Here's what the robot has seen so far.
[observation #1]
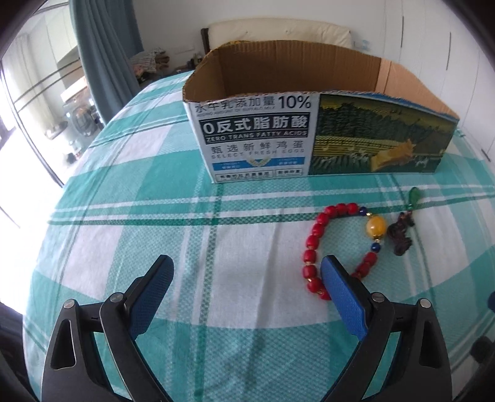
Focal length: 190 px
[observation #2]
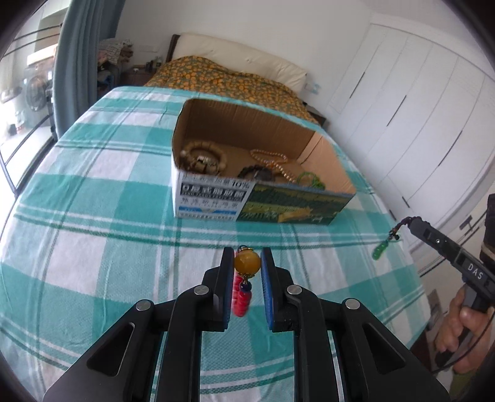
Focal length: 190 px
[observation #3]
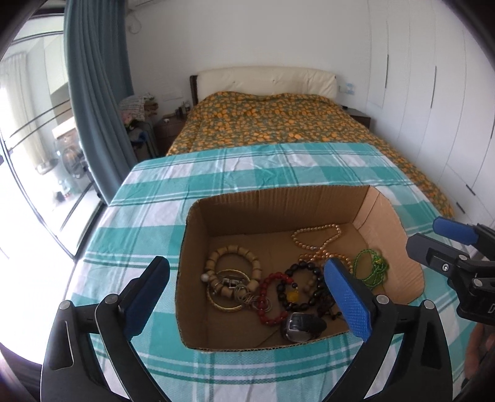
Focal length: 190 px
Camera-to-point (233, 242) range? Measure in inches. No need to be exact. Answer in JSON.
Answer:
{"value_in": 12}
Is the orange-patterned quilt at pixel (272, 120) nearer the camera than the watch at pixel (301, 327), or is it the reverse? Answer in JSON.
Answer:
{"value": "watch"}
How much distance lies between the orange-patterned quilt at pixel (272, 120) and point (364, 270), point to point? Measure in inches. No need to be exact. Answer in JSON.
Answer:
{"value_in": 64}
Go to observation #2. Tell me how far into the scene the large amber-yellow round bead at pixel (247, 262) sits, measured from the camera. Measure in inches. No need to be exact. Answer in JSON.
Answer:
{"value_in": 4}
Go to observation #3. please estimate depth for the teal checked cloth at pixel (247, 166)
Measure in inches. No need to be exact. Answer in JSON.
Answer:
{"value_in": 20}
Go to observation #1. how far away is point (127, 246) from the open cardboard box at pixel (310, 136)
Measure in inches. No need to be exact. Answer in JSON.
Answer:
{"value_in": 7}
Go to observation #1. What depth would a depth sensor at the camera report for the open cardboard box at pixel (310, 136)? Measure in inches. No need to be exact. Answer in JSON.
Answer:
{"value_in": 5}
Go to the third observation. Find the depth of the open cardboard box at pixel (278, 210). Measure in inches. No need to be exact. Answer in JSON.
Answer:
{"value_in": 12}
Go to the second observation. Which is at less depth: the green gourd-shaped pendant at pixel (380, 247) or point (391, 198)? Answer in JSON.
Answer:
{"value": "green gourd-shaped pendant at pixel (380, 247)"}
